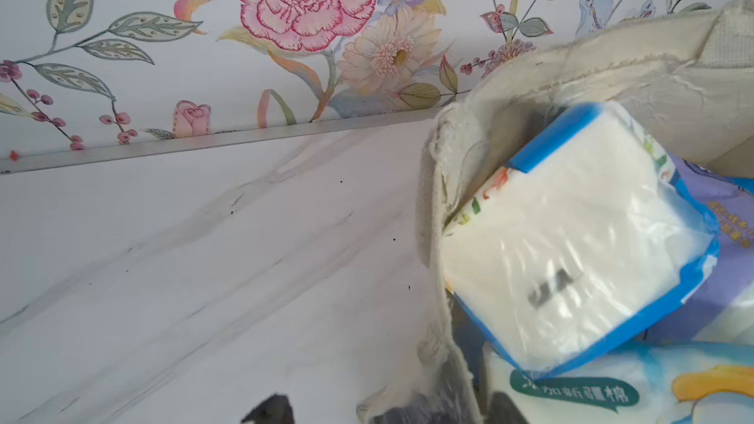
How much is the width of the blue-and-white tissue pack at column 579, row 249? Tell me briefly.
Looks like 3.4 inches.

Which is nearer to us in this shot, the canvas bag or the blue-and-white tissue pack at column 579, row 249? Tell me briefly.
Should be the blue-and-white tissue pack.

